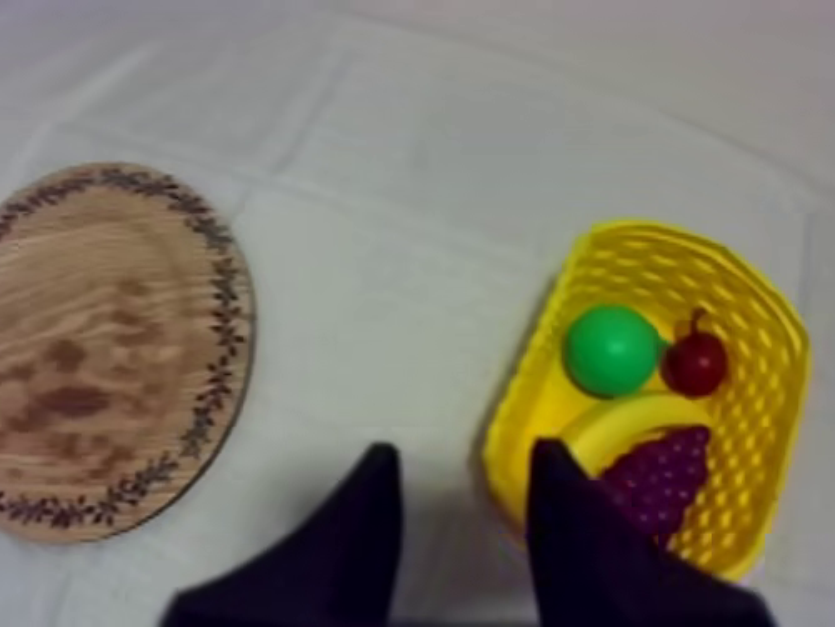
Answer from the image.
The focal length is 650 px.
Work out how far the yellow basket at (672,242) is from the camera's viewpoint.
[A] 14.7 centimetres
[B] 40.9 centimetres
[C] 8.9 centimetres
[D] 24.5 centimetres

[B] 40.9 centimetres

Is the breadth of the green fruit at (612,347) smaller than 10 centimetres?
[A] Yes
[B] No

[A] Yes

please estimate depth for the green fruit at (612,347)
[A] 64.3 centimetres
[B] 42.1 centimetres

[B] 42.1 centimetres

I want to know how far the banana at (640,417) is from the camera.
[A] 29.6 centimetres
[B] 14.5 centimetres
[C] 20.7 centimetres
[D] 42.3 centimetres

[D] 42.3 centimetres

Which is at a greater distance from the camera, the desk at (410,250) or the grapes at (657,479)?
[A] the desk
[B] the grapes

[A] the desk

